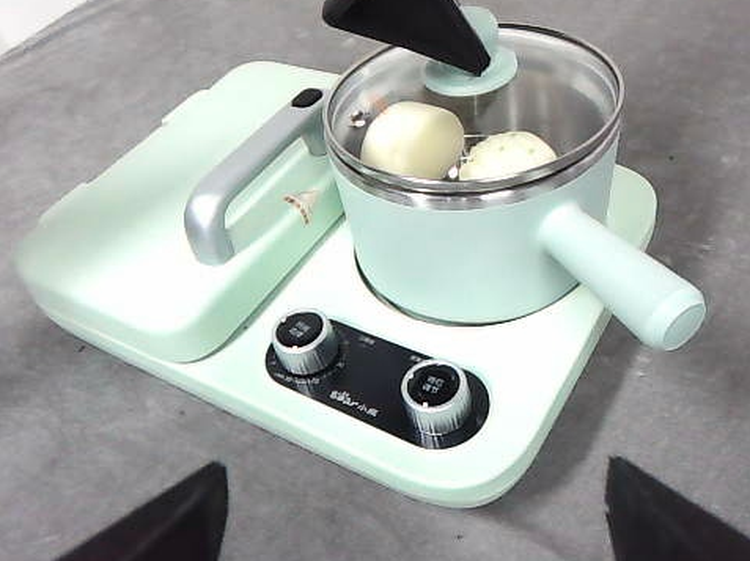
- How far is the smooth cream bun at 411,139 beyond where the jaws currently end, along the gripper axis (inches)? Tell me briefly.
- Roughly 12.1 inches ahead of the tips.
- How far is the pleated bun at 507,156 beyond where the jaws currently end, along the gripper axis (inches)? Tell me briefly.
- Roughly 11.3 inches ahead of the tips.
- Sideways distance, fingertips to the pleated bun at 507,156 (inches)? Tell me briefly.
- It comes to 2.0 inches right.
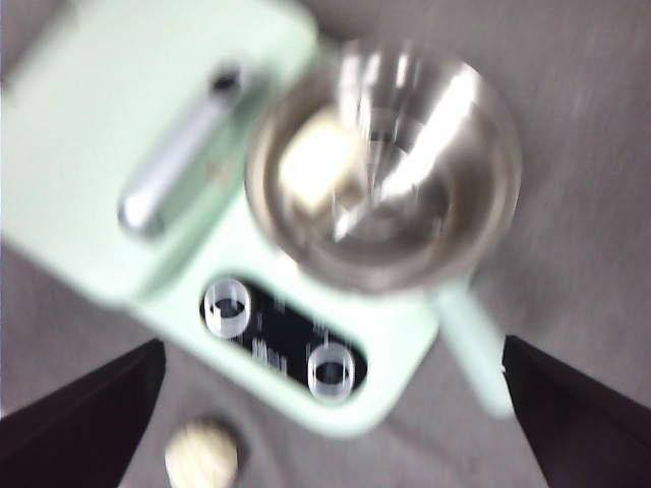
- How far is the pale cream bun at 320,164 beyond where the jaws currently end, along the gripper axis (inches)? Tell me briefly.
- Roughly 6.8 inches ahead of the tips.
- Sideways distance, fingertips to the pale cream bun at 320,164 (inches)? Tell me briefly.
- It comes to 0.3 inches left.
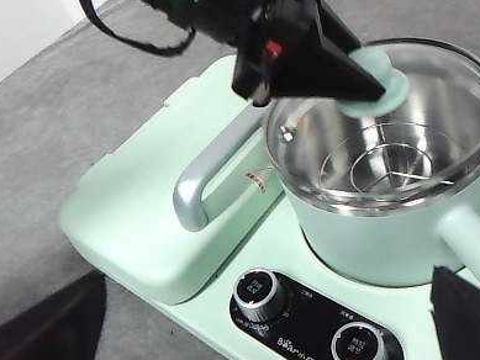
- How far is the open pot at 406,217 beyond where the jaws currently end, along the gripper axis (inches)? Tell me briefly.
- Roughly 7.6 inches ahead of the tips.
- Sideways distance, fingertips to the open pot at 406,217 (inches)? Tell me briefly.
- It comes to 3.2 inches right.
